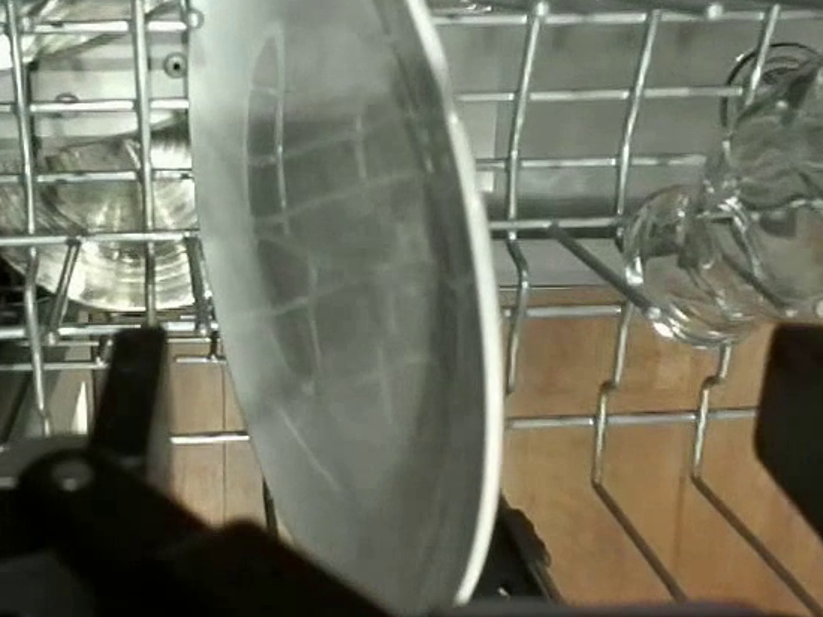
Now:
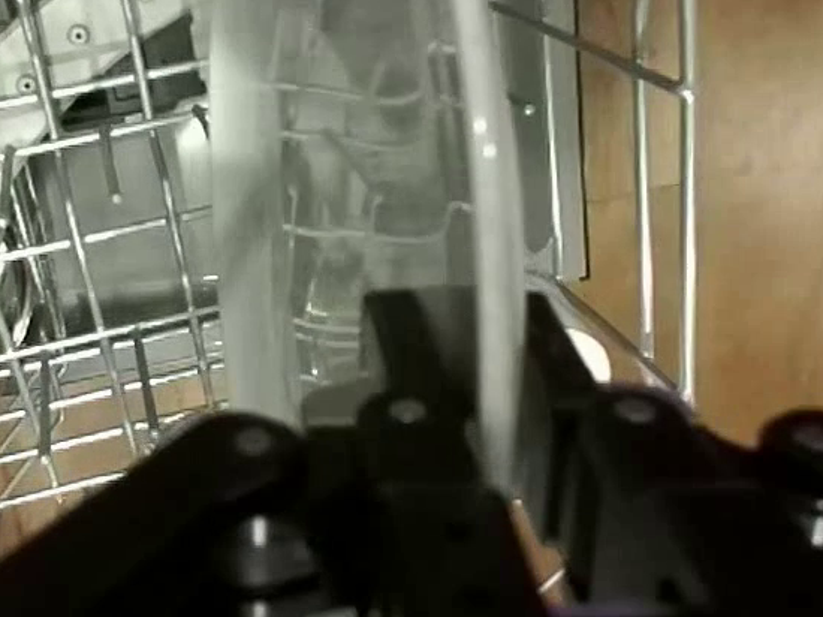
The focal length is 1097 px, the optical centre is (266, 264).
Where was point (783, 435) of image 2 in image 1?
on the gripper
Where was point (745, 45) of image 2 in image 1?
out of view
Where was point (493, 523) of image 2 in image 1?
on the gripper
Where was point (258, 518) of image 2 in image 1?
on the gripper
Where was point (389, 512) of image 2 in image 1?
on the gripper
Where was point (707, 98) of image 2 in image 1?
out of view
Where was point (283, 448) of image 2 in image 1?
on the gripper
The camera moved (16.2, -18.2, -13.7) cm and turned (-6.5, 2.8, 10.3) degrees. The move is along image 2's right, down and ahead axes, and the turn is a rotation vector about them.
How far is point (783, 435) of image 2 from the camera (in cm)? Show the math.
Same point in image 1: it moves with the camera, so can't triangulate
Depth ≈ 12.5 cm
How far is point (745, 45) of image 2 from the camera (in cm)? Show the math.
Same point in image 1: out of view, so can't triangulate
Depth ≈ 114.6 cm
